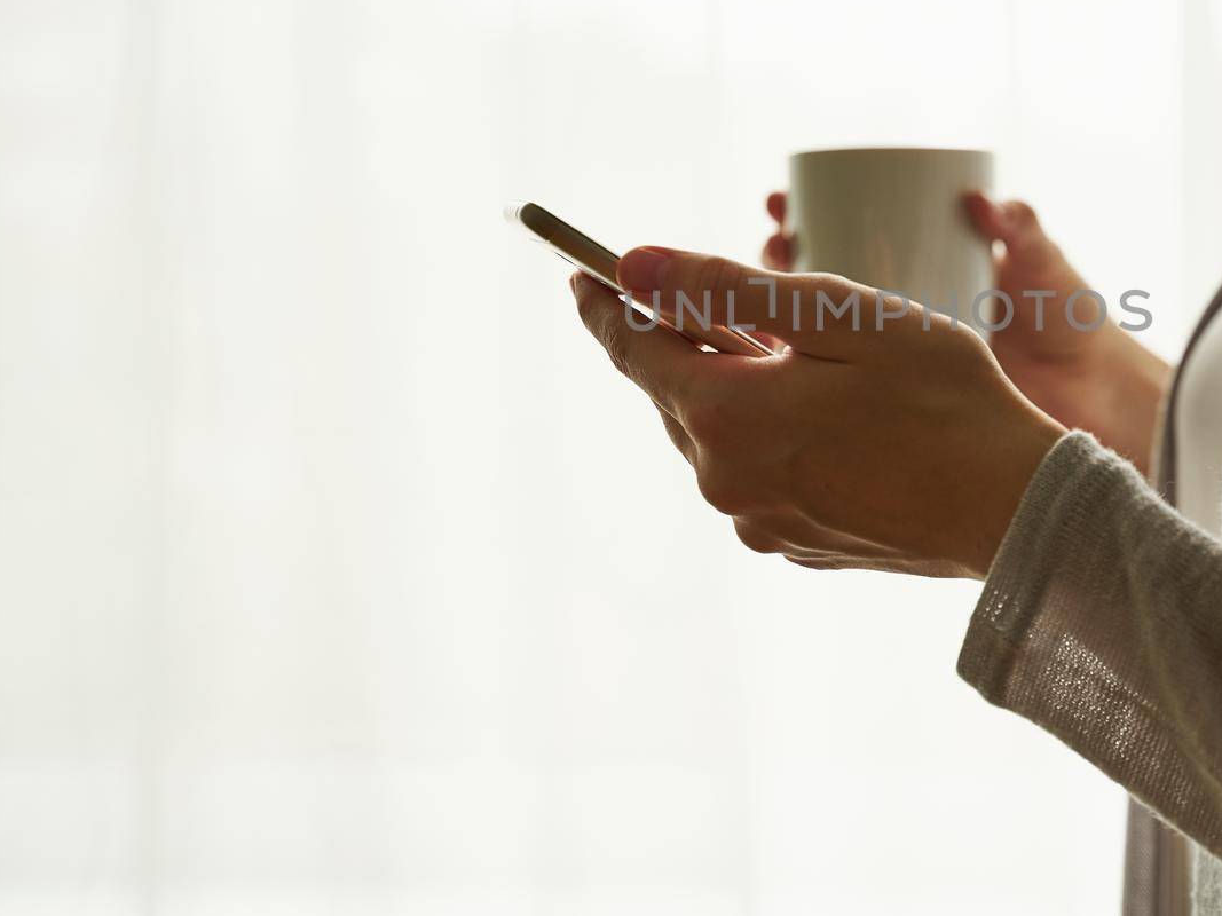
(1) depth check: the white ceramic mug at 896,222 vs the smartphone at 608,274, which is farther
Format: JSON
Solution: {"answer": "white ceramic mug"}
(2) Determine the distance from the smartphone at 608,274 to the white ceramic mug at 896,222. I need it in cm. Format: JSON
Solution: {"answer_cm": 16.9}
